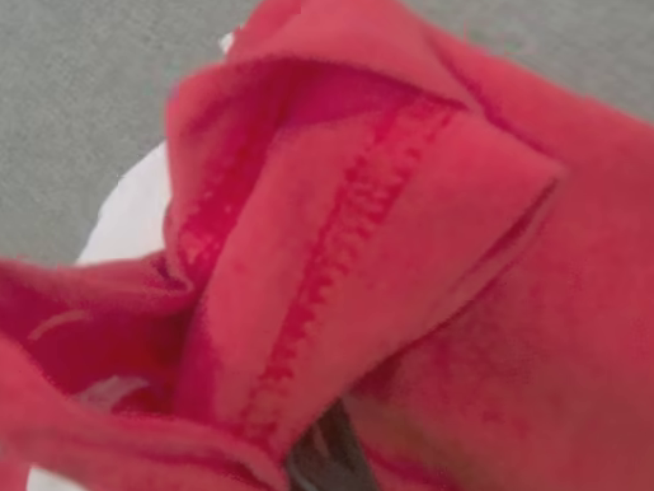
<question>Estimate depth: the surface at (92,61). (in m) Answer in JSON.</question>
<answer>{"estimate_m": 0.212}</answer>
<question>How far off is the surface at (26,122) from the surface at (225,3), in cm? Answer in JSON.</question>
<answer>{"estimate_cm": 8.5}</answer>
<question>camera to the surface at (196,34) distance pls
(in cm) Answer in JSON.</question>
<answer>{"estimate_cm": 20.1}</answer>
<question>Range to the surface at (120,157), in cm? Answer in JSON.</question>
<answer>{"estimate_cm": 20.0}</answer>
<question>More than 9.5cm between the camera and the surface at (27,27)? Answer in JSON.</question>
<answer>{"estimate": true}</answer>
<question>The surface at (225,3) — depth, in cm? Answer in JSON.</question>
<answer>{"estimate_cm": 20.0}</answer>
